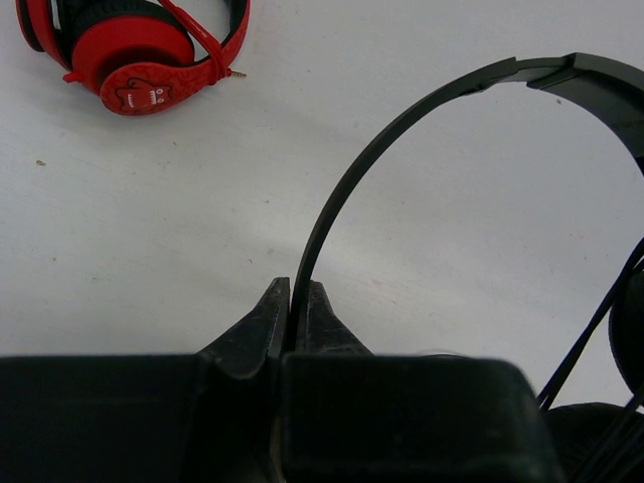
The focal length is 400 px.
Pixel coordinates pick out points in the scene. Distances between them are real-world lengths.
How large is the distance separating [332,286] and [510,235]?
0.656 ft

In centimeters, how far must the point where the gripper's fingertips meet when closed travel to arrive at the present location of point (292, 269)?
20.6

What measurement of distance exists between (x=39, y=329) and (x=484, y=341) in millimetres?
391

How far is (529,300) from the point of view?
15.92 inches

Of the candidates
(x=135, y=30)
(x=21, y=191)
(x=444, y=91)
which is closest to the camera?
(x=444, y=91)

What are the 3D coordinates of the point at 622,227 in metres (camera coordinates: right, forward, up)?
(0.350, 0.444, 0.020)

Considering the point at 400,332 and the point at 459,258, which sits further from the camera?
the point at 459,258

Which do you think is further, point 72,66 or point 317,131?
point 317,131

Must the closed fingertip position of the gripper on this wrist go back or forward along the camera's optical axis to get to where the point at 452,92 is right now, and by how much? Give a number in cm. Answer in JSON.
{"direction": "back", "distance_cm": 4.0}

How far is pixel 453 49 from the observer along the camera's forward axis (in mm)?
427

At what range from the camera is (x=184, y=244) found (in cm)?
33.7

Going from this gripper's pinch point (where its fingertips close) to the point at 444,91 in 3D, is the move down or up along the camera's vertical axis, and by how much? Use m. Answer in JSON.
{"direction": "up", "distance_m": 0.060}

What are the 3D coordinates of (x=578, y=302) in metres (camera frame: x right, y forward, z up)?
(0.281, 0.417, -0.061)

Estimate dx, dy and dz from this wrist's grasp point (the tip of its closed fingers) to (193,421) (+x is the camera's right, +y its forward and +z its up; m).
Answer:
(-0.007, -0.108, -0.002)

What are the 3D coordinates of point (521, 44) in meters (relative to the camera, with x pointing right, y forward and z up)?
(0.238, 0.449, 0.231)

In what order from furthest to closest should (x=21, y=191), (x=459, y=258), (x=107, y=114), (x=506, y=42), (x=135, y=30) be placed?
1. (x=506, y=42)
2. (x=459, y=258)
3. (x=107, y=114)
4. (x=21, y=191)
5. (x=135, y=30)

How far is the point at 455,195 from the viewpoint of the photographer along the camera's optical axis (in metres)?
0.402

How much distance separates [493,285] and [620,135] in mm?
294

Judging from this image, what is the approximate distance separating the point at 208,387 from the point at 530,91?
51.2cm

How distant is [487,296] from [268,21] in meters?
0.347

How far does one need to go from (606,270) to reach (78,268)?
52.5cm

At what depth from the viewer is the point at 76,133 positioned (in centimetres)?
33.0

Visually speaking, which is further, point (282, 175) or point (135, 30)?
point (282, 175)

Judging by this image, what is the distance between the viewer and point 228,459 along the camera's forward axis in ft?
0.186

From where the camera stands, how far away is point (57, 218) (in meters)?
0.317

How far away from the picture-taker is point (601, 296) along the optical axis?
0.424 metres

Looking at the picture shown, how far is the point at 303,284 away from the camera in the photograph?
0.405ft
